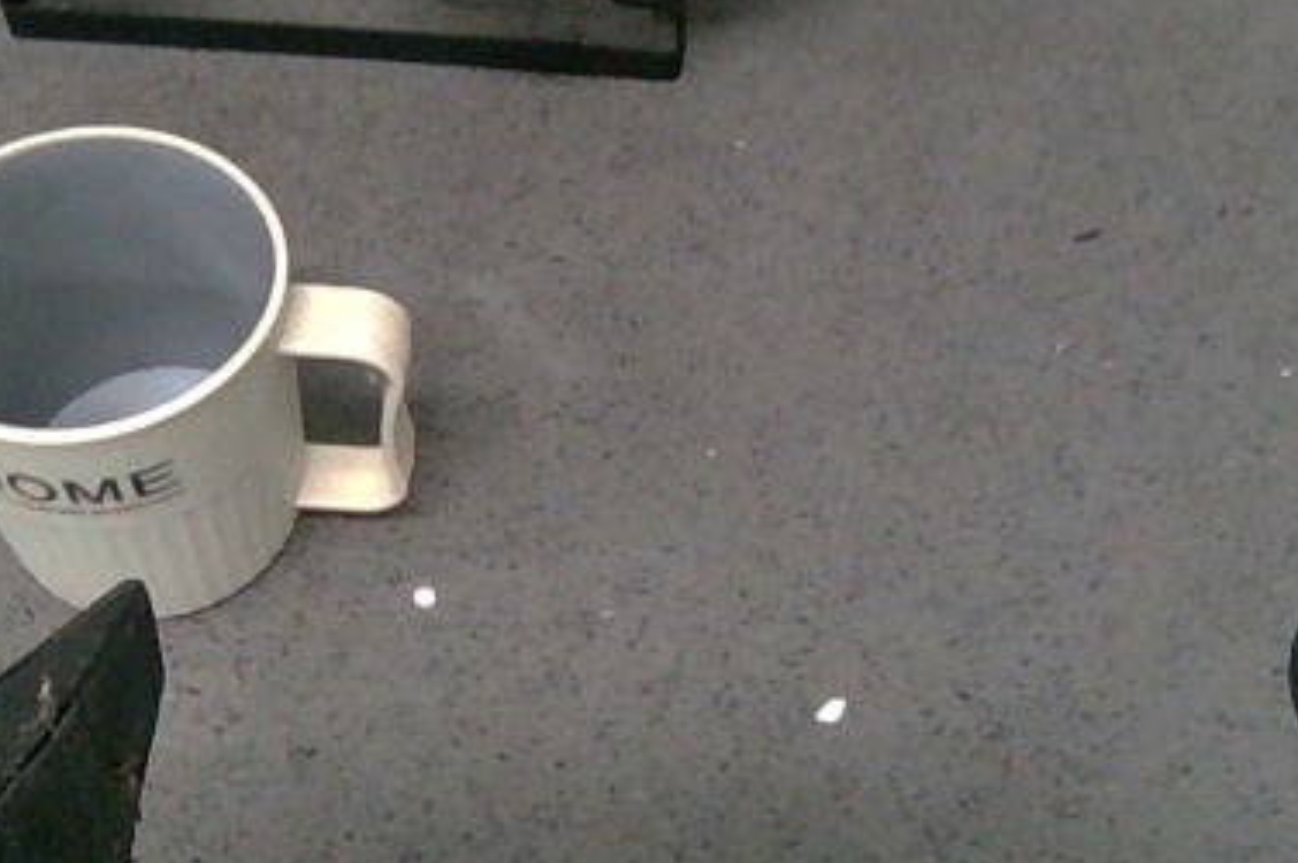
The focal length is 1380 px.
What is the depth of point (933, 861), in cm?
31.9
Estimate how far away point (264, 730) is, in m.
0.33
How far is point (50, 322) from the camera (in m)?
0.34
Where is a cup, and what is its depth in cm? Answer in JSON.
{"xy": [91, 319], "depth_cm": 34.9}
